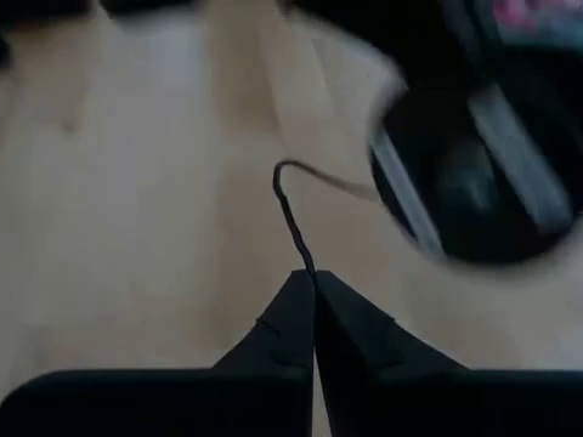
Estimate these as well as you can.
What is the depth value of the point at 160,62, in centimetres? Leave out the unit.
30.2
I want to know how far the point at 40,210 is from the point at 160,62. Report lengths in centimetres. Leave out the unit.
15.7
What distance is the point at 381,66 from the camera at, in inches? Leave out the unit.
12.9
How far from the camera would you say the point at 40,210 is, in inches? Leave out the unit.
7.9
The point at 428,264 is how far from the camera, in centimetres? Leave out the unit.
20.6
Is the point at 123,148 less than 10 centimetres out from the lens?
no
